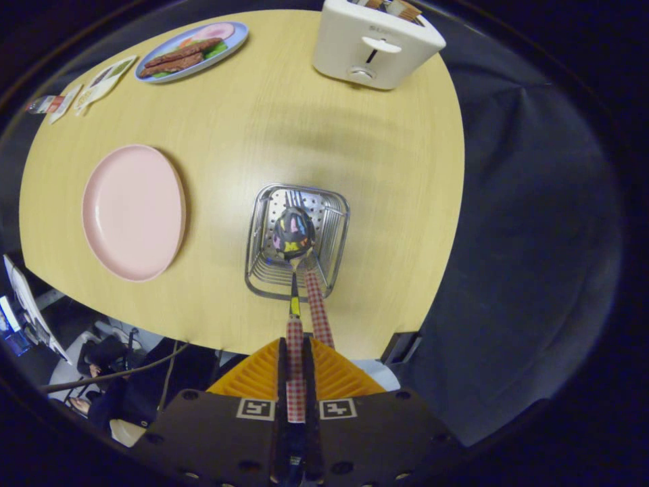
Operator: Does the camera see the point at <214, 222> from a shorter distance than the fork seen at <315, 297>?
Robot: No
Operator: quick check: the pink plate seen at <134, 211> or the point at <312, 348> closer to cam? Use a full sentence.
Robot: From the camera's viewpoint, the closer of the pink plate seen at <134, 211> and the point at <312, 348> is the point at <312, 348>.
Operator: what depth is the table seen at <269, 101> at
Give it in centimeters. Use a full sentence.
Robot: The table seen at <269, 101> is at a depth of 21.9 cm.
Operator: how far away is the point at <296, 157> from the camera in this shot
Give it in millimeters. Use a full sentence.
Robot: From where the picture was taken, the point at <296, 157> is about 244 mm away.
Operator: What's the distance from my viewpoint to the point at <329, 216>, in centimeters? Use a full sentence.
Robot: The point at <329, 216> sits 26.2 cm from the camera.
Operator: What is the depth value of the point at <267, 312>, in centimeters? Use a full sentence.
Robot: The point at <267, 312> sits 28.1 cm from the camera.
